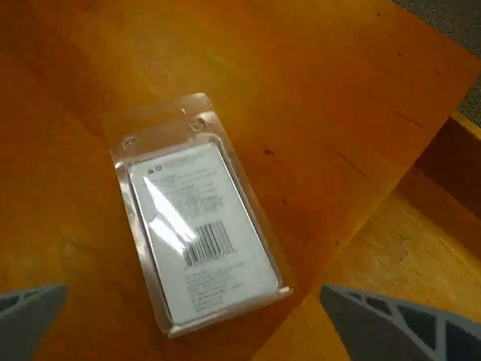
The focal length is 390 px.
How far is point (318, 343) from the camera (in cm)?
30.2
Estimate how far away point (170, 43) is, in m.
0.315
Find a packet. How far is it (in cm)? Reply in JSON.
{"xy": [199, 224], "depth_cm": 21.4}
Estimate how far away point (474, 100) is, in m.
1.226
